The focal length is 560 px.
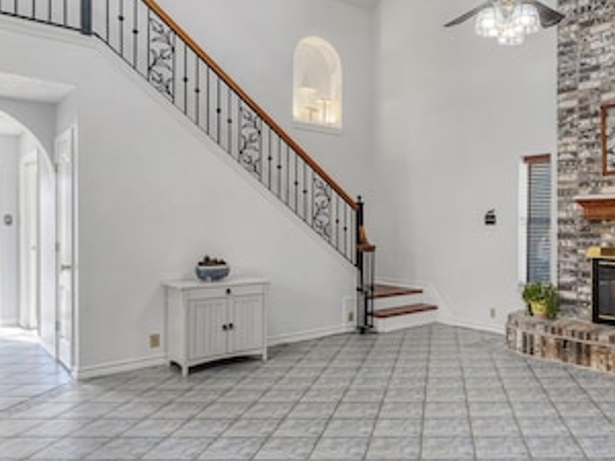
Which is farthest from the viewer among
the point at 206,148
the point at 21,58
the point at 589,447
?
the point at 206,148

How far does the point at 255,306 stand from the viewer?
586 centimetres

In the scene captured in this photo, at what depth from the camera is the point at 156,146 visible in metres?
5.77

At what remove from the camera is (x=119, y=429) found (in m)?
4.13

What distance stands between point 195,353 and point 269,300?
3.88 feet

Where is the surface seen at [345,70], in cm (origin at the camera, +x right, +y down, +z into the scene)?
(64, -243, 865)

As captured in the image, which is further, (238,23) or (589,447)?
(238,23)

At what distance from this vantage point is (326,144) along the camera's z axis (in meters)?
8.49

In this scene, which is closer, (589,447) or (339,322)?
(589,447)

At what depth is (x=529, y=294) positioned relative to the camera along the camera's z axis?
581 cm

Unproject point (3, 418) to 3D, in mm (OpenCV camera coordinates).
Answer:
(-2017, 1310, 4500)

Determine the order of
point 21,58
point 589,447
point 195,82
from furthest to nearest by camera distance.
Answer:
point 195,82
point 21,58
point 589,447

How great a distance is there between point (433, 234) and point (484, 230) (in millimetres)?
930

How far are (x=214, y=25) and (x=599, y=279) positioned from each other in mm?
5682

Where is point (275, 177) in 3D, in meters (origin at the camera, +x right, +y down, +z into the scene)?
(-0.35, -0.73, 7.97)

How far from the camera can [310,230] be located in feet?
22.2

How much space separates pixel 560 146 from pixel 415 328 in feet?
9.62

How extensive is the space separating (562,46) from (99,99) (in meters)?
4.71

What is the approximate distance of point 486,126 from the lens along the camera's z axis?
6833 mm

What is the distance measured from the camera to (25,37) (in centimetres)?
513

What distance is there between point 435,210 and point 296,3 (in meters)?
3.55

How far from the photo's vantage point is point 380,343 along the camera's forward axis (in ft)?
20.9
